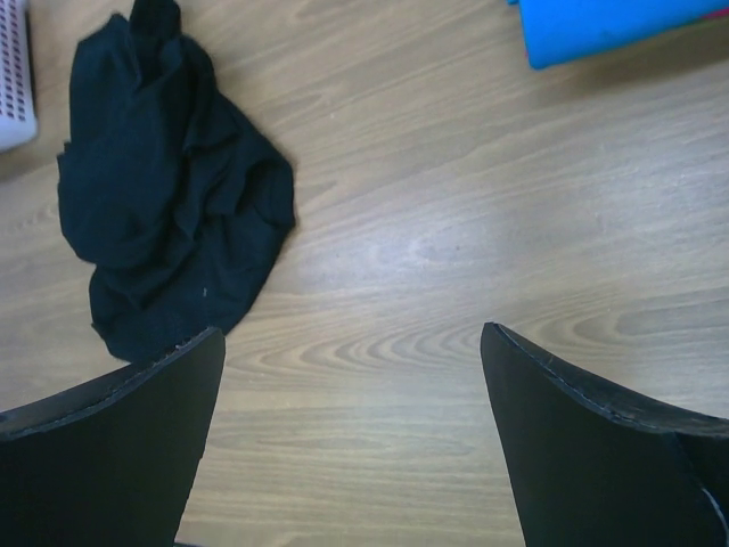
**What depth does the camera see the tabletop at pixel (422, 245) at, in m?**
0.328 meters

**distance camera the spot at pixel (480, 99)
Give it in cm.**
30.3 centimeters

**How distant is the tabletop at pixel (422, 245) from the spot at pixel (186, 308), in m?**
0.253 meters

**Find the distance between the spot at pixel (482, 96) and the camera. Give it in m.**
0.302 meters

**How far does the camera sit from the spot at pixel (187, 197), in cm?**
40.6 centimeters

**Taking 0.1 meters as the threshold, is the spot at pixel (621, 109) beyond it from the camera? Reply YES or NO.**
YES

